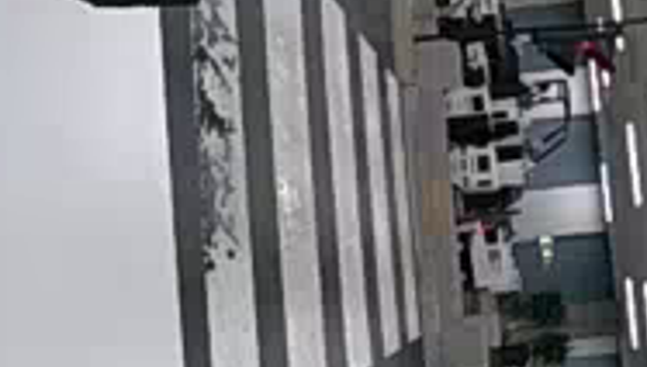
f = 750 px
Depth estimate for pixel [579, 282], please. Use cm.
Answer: 1268.0 cm
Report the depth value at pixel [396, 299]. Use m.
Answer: 5.571 m
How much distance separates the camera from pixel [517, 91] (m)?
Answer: 10.100 m
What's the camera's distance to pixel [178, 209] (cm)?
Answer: 243.4 cm
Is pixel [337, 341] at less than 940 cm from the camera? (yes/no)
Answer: yes
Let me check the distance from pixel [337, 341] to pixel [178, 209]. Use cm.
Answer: 179.1 cm
